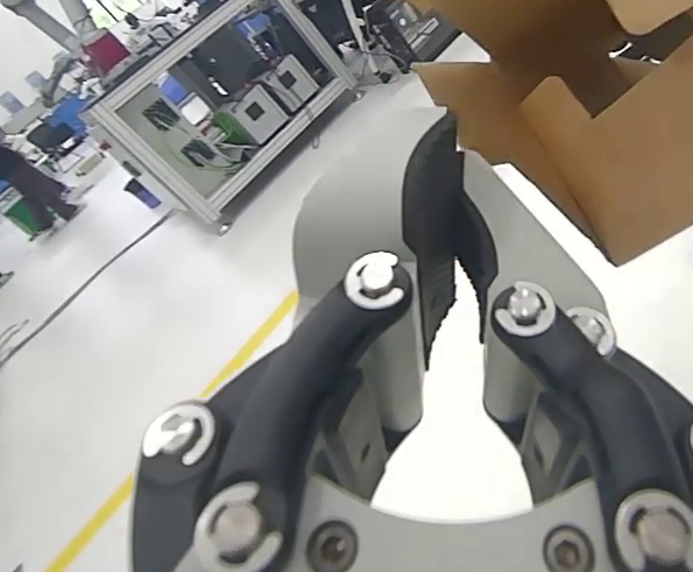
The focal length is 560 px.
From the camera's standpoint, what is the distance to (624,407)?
7.0cm

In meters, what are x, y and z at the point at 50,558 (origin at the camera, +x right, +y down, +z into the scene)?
(-0.950, 0.869, 2.142)

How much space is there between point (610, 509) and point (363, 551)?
2.7cm

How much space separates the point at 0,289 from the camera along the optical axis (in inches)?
225.91

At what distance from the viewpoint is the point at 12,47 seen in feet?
19.672

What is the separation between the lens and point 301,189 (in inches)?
111.09

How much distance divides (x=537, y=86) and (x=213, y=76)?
357.1cm

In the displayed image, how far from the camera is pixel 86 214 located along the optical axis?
565.2 centimetres

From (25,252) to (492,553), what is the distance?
6901 millimetres

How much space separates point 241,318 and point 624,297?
2021mm

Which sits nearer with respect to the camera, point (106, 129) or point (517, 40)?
point (517, 40)

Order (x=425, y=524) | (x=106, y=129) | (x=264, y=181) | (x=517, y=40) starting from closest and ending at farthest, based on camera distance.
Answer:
(x=425, y=524)
(x=517, y=40)
(x=106, y=129)
(x=264, y=181)

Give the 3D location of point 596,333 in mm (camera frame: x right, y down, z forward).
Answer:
(38, 8, 84)

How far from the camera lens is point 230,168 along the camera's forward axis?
10.220 ft

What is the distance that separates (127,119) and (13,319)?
8.161 ft

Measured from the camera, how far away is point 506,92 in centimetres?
15.1

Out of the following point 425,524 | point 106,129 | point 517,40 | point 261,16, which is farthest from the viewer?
point 261,16

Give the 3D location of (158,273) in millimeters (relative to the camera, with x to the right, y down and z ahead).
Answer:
(-1022, -82, 3313)

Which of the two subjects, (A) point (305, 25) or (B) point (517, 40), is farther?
(A) point (305, 25)

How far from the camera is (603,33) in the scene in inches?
5.93

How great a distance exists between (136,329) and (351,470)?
10.025 feet

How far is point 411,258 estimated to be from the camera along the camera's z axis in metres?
0.099

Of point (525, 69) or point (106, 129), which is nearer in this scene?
point (525, 69)
